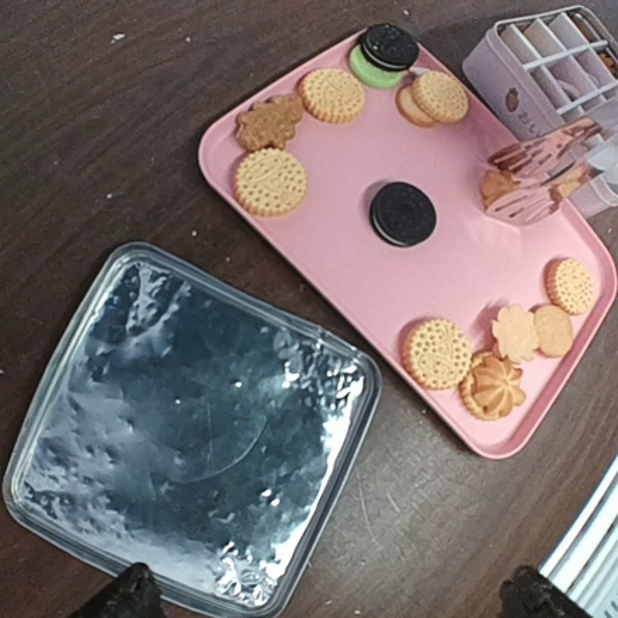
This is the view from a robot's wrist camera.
Operator: Give the horizontal direction the pink tray @ column 478, row 266 has to move in to be centred in the image.
Robot: Left
Operator: In the camera frame, which vertical direction should the end effector take to avoid the tan cookie @ column 273, row 179: down or up?
Robot: Down
Operator: In the picture, do the jaws of the gripper sit to the left or to the right of the tan cookie @ column 273, row 179?
Robot: Right
Operator: Hey, how would you shift the pink tray @ column 478, row 266 so it ends up where the square foil tray @ column 191, row 436 is? Use the camera's left/right, up/down and forward/back. Report lengths in cm.
Robot: 19.0 cm to the left / 11.2 cm down / 6.3 cm back
Operator: Does forward motion of 10 cm put the gripper's fingertips on the near side of the point level with the tan cookie @ column 273, row 179? (yes/no)
Robot: Yes
